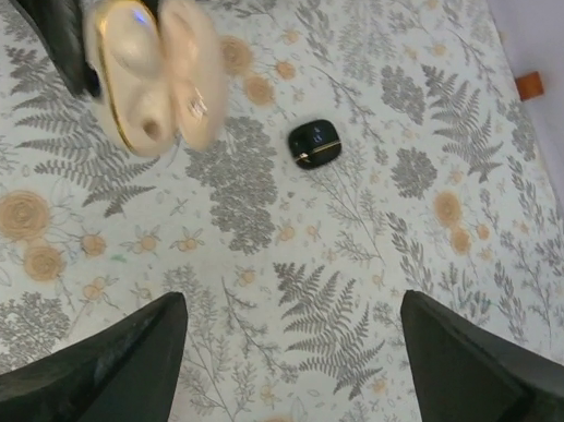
For my lab report, what is the width of the cream egg-shaped charging case? Give it in inches. roughly 1.7 inches
How far off is the cream egg-shaped charging case from whoever took this picture? Give it in inches. It's 6.3 inches away.
